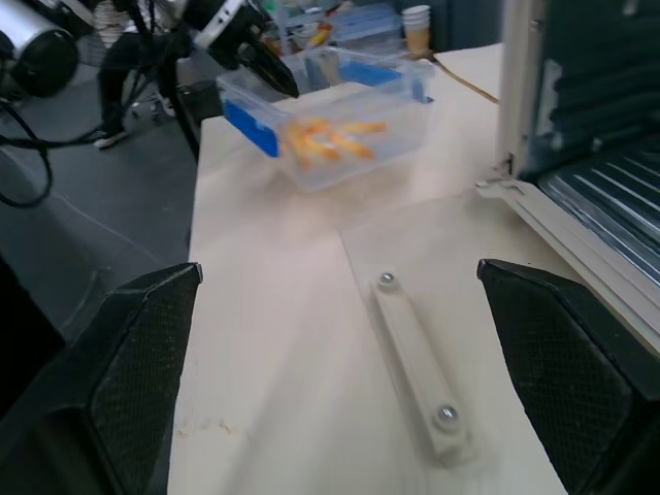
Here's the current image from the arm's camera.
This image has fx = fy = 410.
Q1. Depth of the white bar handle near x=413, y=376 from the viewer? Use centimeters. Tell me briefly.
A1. The camera is separated from the white bar handle near x=413, y=376 by 23.4 cm.

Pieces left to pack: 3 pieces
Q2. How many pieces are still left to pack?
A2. There are 3 pieces left to pack.

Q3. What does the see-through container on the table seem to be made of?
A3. It seems to be made of clear plastic.

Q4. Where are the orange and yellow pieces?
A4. Inside the clear bin

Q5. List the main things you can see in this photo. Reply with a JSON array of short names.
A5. ["table", "clear bin", "orange and yellow pieces", "white bar with two round metal ends", "open dark-lined box or appliance", "stacked cups", "black gripper fingers", "robot arm", "cables"]

